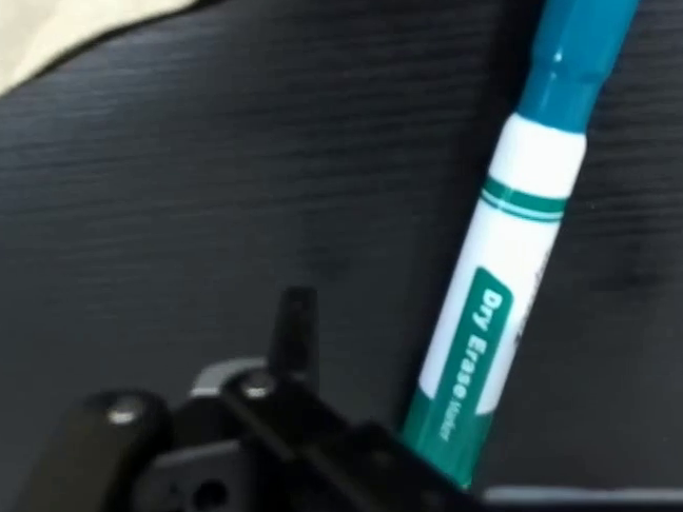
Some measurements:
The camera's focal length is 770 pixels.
Q: Estimate the distance between the camera and the point at (637, 262).
A: 17.9 cm
Q: Estimate the distance between the camera and the point at (629, 441).
A: 19.9 cm
Q: Estimate the distance between the camera and the point at (223, 315).
A: 18.9 cm
Q: Estimate the distance between the camera and the point at (387, 114).
A: 16.7 cm
Q: Estimate the distance between the camera and the point at (607, 478).
A: 20.4 cm
